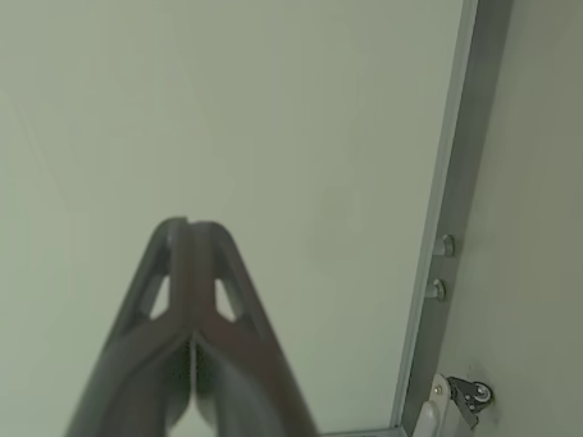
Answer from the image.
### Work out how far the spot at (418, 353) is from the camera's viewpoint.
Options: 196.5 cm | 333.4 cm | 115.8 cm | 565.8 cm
115.8 cm

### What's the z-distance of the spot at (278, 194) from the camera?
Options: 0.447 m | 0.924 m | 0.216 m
0.924 m

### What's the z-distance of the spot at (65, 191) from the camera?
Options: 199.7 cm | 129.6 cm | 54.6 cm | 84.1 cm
84.1 cm

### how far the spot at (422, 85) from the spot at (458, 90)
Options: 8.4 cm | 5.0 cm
5.0 cm

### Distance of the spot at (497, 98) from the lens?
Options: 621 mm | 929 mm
929 mm

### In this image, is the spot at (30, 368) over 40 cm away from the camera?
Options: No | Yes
Yes

